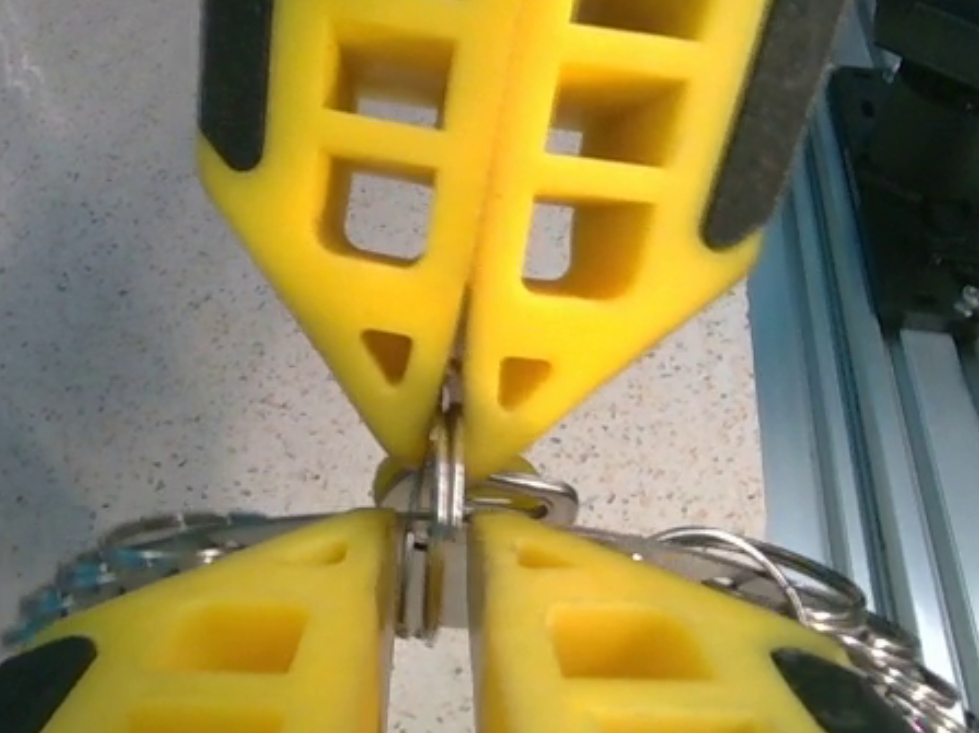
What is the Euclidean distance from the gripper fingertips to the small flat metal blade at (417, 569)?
I estimate 3 millimetres.

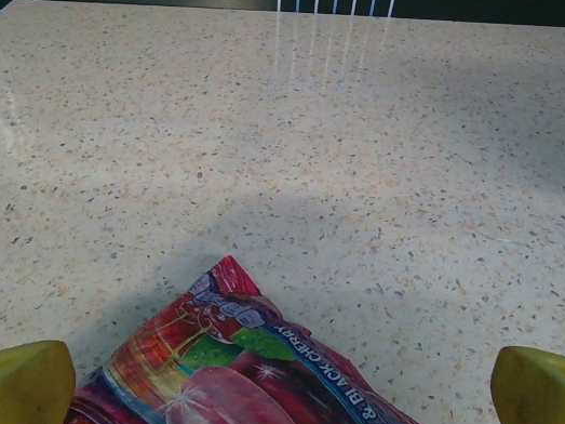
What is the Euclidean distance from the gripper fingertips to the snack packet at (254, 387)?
I estimate 43 millimetres.

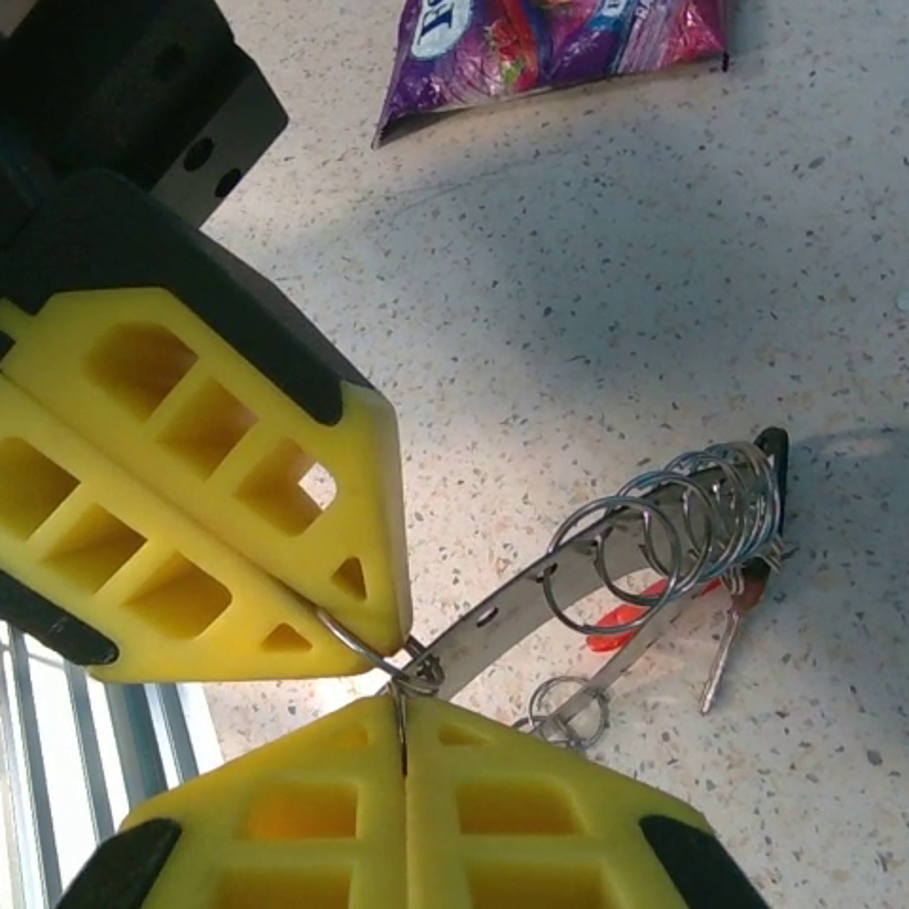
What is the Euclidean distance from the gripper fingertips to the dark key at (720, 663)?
I estimate 155 millimetres.

